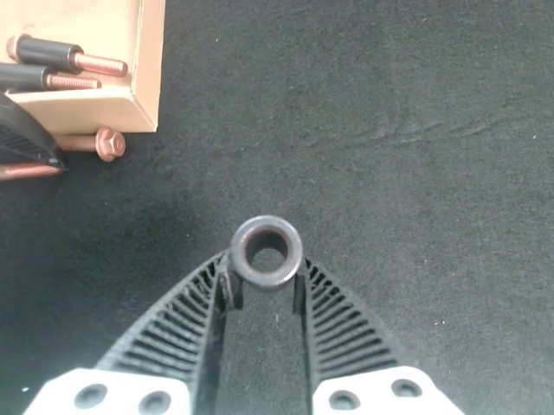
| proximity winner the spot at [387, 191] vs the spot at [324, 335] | The spot at [324, 335] |
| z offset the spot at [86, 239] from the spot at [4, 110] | 35 mm |
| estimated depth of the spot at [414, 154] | 240 mm |
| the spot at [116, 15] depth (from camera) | 272 mm |
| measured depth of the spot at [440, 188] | 234 mm |
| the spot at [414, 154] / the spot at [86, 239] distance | 203 mm |
